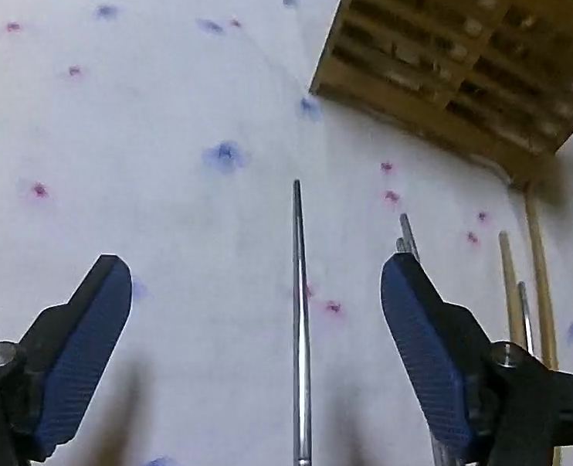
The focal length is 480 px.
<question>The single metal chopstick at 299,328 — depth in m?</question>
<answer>0.183 m</answer>
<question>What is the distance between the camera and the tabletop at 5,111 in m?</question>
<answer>0.188 m</answer>
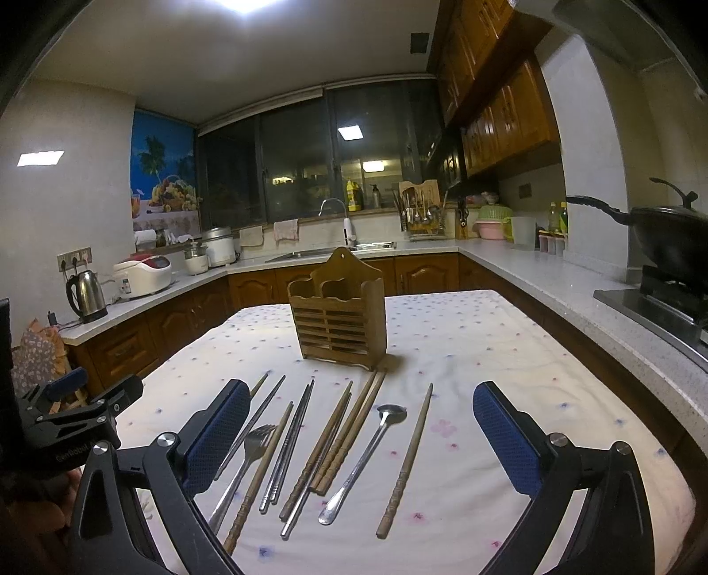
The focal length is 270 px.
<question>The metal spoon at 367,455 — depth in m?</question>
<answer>0.246 m</answer>
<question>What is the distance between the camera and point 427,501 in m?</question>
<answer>0.181 m</answer>
